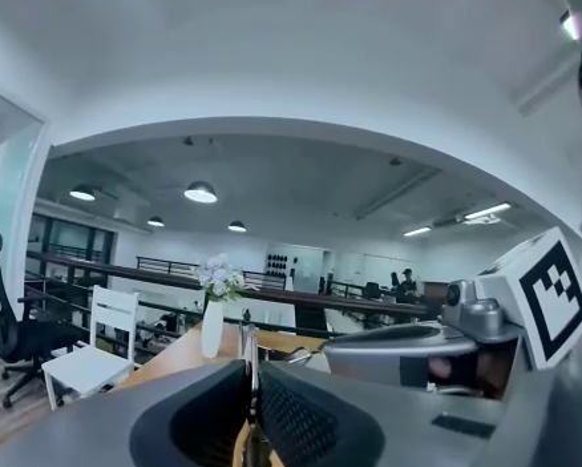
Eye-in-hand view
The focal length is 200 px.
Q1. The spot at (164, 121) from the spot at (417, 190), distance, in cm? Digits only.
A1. 508.0

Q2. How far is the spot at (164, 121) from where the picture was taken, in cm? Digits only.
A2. 126.9

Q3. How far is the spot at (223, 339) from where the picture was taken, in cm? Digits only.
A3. 78.5

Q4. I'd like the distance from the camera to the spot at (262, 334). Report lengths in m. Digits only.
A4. 0.958

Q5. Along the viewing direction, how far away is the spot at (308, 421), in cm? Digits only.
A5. 5.6

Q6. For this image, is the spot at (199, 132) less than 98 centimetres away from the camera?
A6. no

